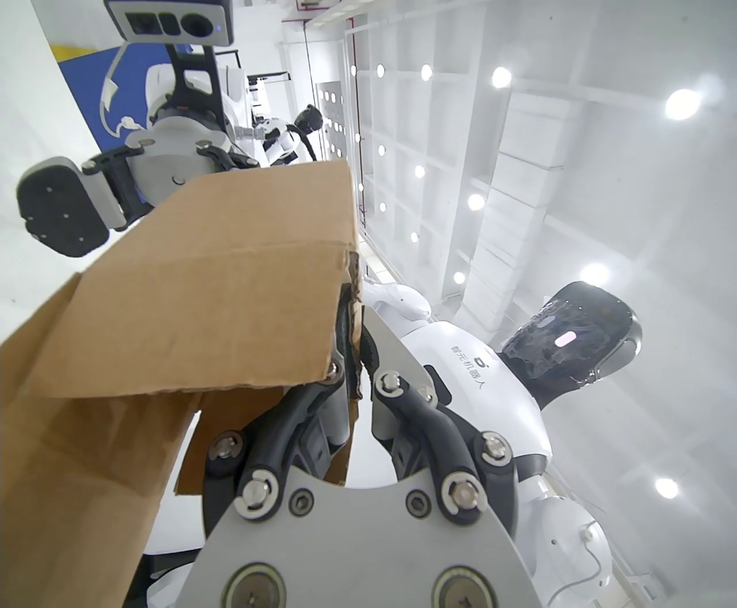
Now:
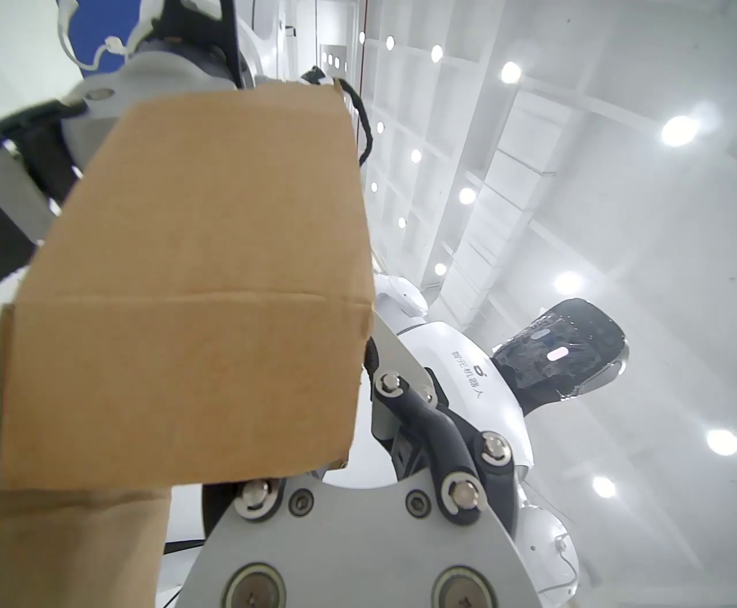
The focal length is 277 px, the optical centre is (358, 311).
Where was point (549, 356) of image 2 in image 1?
[557, 342]
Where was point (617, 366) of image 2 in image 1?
[631, 344]
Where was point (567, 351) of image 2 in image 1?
[574, 335]
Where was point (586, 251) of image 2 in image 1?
[608, 240]
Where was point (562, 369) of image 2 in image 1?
[572, 354]
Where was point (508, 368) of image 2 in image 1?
[517, 360]
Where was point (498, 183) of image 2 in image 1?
[506, 185]
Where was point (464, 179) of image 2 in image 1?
[471, 186]
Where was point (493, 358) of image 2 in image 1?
[501, 352]
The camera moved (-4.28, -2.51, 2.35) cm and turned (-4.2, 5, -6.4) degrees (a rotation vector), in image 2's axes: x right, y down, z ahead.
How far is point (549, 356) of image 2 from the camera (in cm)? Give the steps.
In image 1: (557, 342)
Lens distortion: small
With the camera's turn undone = (557, 342) rotated by (4.2, -5, 6.4) degrees = (518, 340)
Parallax in x = 518 - 549 = -31 px
Pixels from centre = 518 - 358 = 160 px
Depth = (focal length × move right - pixels from centre × move ahead) / parallax = (277 × (-4.28) - 160 × 2.35) / (-31) = (-1185.56 - 376) / (-31) = -1561.56 / (-31) = 50.4 cm
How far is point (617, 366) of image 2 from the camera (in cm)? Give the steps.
In image 1: (631, 344)
Lens distortion: too large to triangulate
Depth by eye ≈ 48.0 cm
